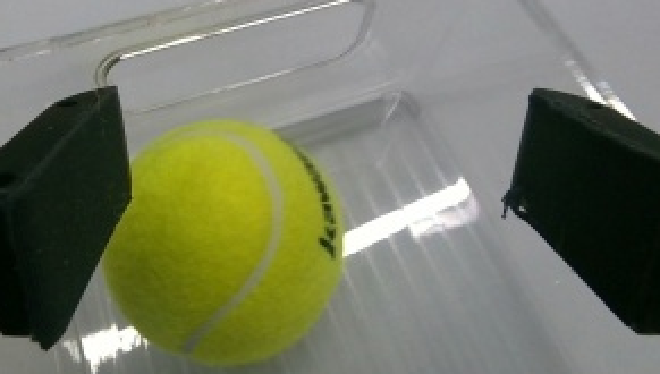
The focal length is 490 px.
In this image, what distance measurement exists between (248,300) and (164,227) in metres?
0.027

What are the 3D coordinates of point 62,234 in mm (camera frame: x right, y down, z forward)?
(-42, 7, 73)

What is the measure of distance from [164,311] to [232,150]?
43 millimetres

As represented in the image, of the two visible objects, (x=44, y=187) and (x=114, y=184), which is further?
(x=114, y=184)

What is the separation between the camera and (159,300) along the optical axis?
4.66 inches

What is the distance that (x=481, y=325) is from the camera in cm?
17.6

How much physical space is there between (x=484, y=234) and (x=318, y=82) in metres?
0.090

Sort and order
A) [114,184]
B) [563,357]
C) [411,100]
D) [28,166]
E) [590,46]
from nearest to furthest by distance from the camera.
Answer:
[28,166] → [114,184] → [563,357] → [411,100] → [590,46]

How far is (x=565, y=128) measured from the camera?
0.089 m

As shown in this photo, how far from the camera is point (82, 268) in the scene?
8.0cm

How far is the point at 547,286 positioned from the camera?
186 millimetres

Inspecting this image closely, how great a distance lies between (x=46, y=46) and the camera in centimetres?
11.5

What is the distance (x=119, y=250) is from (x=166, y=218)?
0.054ft

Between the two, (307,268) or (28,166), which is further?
(307,268)

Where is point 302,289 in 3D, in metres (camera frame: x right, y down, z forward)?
(-0.007, 0.026, 0.126)

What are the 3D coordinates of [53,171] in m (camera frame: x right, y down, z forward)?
(-0.042, -0.002, 0.070)

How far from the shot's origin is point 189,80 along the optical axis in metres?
0.198

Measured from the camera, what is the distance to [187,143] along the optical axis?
0.126 metres

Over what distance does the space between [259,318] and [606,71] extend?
0.206 m

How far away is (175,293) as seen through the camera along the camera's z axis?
0.385 feet

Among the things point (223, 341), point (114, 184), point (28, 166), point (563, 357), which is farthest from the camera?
point (563, 357)

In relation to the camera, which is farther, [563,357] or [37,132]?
[563,357]

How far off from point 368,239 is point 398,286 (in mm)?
20
